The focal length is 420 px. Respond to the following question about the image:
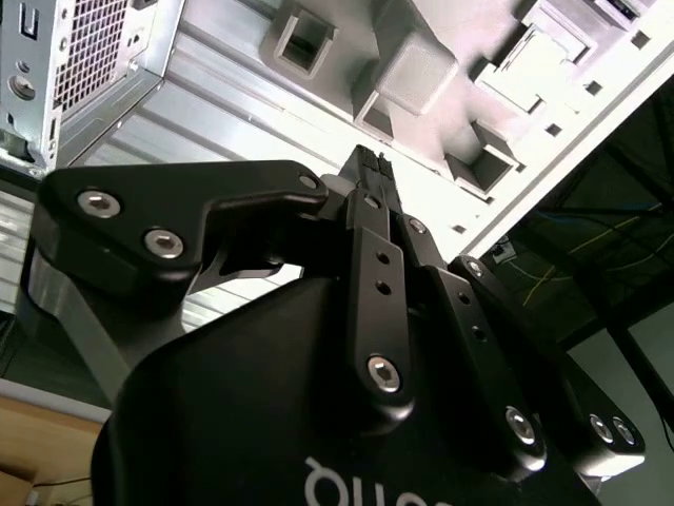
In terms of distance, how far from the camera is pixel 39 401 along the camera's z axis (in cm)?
99.1

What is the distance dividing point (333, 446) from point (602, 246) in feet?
5.504

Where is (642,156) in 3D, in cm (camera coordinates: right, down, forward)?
(90.7, -27.9, 121.6)

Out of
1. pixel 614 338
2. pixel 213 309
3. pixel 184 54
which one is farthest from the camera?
pixel 614 338

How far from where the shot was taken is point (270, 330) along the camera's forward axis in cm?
7.6

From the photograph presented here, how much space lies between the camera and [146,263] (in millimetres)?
70

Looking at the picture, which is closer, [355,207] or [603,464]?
[603,464]

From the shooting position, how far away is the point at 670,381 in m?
1.148

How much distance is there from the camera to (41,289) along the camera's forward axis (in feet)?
0.263

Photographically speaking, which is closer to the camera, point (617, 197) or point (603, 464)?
point (603, 464)

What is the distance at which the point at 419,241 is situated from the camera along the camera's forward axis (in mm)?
129

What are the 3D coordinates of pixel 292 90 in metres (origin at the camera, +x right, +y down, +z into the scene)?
(-0.034, -0.127, 0.329)

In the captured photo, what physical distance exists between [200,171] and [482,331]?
0.076m

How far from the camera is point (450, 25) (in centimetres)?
29.1

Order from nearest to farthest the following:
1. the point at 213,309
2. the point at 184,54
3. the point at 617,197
the point at 184,54 < the point at 213,309 < the point at 617,197

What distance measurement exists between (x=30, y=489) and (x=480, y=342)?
143.7 centimetres

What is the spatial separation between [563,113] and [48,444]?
126.2cm

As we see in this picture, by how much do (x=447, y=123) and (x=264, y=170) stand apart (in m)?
0.263

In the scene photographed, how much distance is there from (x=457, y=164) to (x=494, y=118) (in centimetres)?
4.6

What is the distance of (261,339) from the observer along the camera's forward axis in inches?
2.90

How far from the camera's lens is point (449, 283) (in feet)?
0.354

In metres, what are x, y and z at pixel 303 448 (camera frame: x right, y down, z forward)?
(-0.005, 0.029, 0.061)
